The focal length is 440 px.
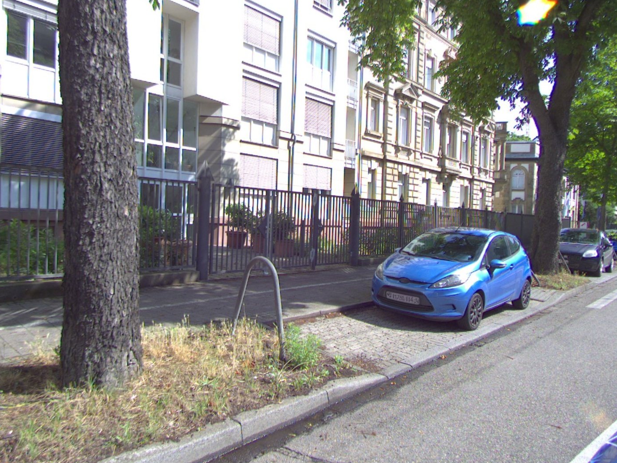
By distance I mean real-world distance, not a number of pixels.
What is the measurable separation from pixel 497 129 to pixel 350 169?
19882 millimetres

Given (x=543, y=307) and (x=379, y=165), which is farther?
(x=379, y=165)

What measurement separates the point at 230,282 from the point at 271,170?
10365 millimetres

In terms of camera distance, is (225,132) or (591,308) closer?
(591,308)

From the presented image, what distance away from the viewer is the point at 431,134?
2949cm

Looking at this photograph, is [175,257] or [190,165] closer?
[175,257]

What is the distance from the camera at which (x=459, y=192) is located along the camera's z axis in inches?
1285

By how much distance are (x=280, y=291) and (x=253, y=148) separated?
1055 cm

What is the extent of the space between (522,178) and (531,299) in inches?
1663

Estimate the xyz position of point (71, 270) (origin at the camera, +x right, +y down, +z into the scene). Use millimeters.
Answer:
(-1758, 280, 3109)

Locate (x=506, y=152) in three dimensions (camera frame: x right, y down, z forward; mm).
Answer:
(15981, -6213, 37343)

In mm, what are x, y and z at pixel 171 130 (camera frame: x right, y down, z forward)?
(-5909, -4190, 18336)

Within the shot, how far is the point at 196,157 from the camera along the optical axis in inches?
637

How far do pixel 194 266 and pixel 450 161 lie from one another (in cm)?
2533

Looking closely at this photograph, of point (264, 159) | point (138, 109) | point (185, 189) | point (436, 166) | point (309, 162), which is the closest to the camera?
point (138, 109)

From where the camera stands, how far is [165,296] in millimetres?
7063

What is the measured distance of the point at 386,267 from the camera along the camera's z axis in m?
7.31

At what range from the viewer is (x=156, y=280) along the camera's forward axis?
798cm

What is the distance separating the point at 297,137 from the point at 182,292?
13043 millimetres

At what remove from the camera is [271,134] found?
18.6 m

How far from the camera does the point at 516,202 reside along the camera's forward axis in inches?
1848

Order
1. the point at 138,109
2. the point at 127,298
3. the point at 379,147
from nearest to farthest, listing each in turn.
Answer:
the point at 138,109 < the point at 127,298 < the point at 379,147

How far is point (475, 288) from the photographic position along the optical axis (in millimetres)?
6736
